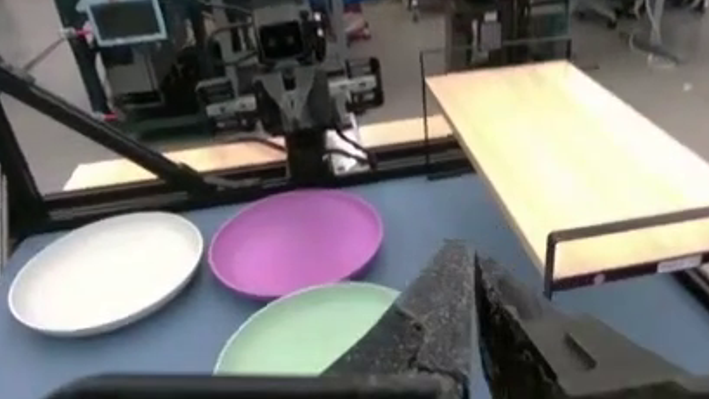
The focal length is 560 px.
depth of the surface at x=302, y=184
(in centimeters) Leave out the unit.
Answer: 77.1
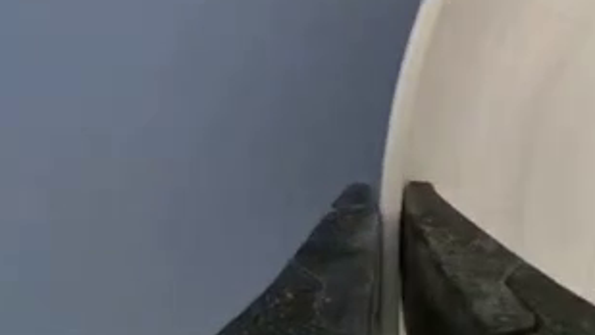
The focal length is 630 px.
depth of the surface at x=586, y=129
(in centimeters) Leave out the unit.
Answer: 12.1
